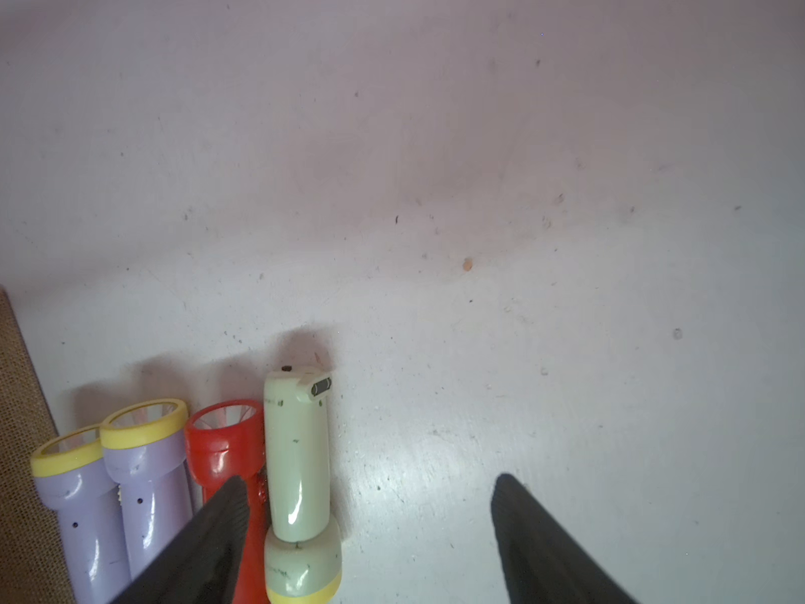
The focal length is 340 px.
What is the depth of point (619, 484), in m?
0.208
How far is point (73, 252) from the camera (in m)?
0.234
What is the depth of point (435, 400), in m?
0.215
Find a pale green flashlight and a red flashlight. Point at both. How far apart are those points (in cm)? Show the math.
Pale green flashlight: at (297, 460), depth ≈ 18.8 cm
Red flashlight: at (224, 444), depth ≈ 18.6 cm
Offset across the image ≈ 4.0 cm
Depth offset = 18.8 - 18.6 = 0.2 cm
Straight-line distance = sqrt(offset across the image^2 + depth offset^2) = sqrt(4.0^2 + 0.2^2) = 4.0 cm
